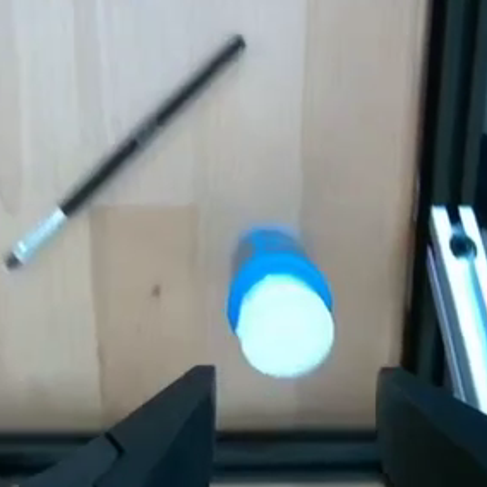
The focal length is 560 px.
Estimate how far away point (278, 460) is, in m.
0.258
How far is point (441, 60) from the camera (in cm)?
23.2
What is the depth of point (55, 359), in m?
0.258
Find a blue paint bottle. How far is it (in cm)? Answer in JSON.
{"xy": [280, 306], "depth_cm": 15.4}
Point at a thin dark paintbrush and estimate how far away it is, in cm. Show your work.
Pixel: (126, 151)
Endpoints: (6, 267), (242, 37)
Apparent size = √((242 − 6)² + (267 − 37)²) = 330 px
Physical size ≈ 14.1 cm
Distance from the camera = focal length × physical size ÷ apparent size = 560 × 14.1 ÷ 330 = 23.9 cm
